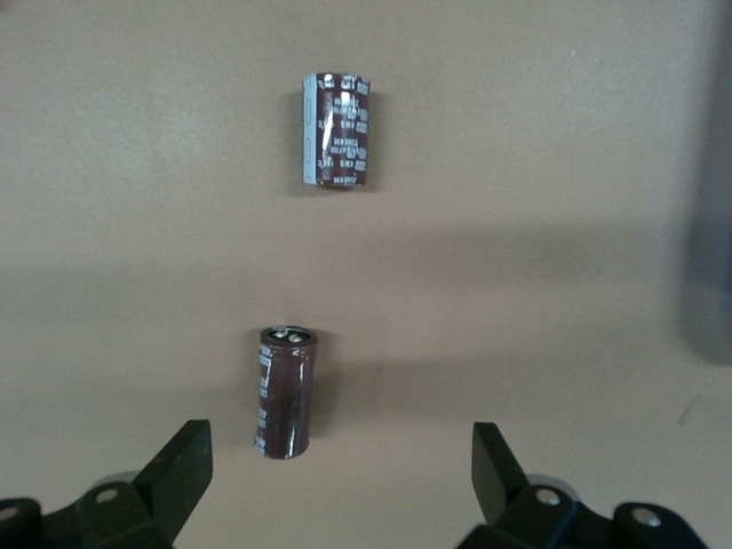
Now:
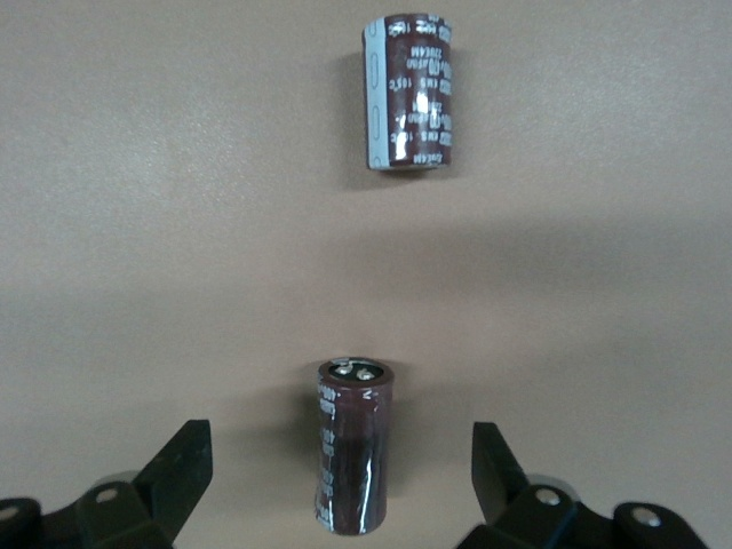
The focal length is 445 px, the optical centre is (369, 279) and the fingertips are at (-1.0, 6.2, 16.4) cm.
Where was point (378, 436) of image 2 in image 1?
[303, 384]
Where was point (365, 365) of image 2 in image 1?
[297, 332]
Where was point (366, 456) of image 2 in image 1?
[293, 399]
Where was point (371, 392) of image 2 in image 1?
[298, 351]
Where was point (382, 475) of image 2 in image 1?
[306, 414]
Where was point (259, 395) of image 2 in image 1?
[214, 349]
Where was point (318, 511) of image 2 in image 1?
[255, 441]
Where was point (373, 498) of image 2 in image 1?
[299, 432]
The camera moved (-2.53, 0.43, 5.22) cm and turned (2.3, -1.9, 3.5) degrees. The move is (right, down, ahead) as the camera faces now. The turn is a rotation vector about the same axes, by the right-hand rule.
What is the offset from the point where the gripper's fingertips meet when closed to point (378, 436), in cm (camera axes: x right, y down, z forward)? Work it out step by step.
Match in image 1: (303, 384)
Lens distortion: small
Without the rotation = (303, 384) rotated by (-2.3, 1.9, -3.5) degrees = (325, 406)
Parallax in x = 325 - 378 = -53 px
Pixels from centre = 325 - 369 = -44 px
Depth = (focal length · move right - pixels from centre · move ahead) / parallax = (445 · (-2.53) - (-44) · 5.22) / (-53) = (-1125.85 - (-229.68)) / (-53) = -896.17 / (-53) = 16.9 cm
Right of the camera = (x - centre x) · depth / focal length = (378 - 369) · 16.9 / 445 = 0.3 cm
Down from the camera = (y - centre y) · depth / focal length = (436 - 279) · 16.9 / 445 = 6.0 cm
Offset = (right, down, depth) - fingertips = (0.3, 6.0, 16.9) - (-1.0, 6.2, 16.4) = (1.3, -0.2, 0.5) cm
If I closed now, would that point be between the fingertips? maybe
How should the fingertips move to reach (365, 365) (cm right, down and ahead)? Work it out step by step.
Match in image 1: (297, 332)
Lens distortion: small
Without the rotation = (297, 332) rotated by (-2.3, 1.9, -3.5) degrees = (316, 354)
Parallax in x = 316 - 365 = -49 px
Pixels from centre = 316 - 369 = -53 px
Depth = (focal length · move right - pixels from centre · move ahead) / parallax = (445 · (-2.53) - (-53) · 5.22) / (-49) = (-1125.85 - (-276.66)) / (-49) = -849.19 / (-49) = 17.3 cm
Right of the camera = (x - centre x) · depth / focal length = (365 - 369) · 17.3 / 445 = -0.2 cm
Down from the camera = (y - centre y) · depth / focal length = (365 - 279) · 17.3 / 445 = 3.3 cm
Offset = (right, down, depth) - fingertips = (-0.2, 3.3, 17.3) - (-1.0, 6.2, 16.4) = (0.8, -2.9, 0.9) cm
If I closed now, would that point be between the fingertips? no
